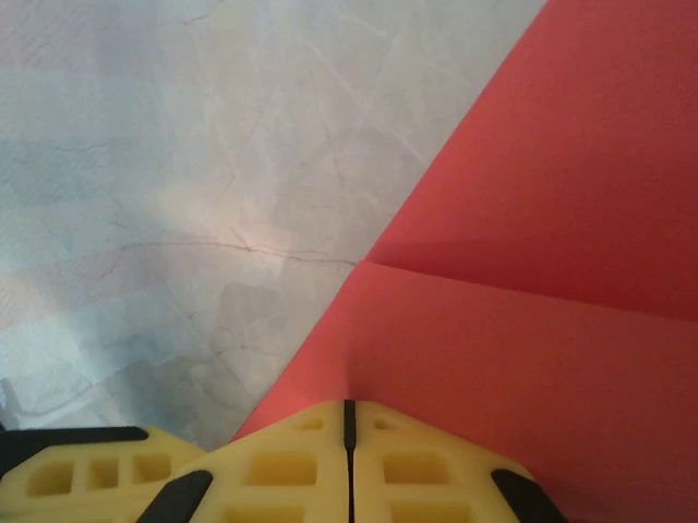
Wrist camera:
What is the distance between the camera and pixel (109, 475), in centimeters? approximately 12.2 centimeters
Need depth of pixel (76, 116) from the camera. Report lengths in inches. approximately 5.7 inches
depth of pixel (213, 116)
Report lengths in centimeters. approximately 10.2 centimeters
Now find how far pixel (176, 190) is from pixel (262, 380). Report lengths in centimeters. approximately 5.8 centimeters
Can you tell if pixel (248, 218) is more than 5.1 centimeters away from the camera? yes
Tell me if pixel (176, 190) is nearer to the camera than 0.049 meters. no
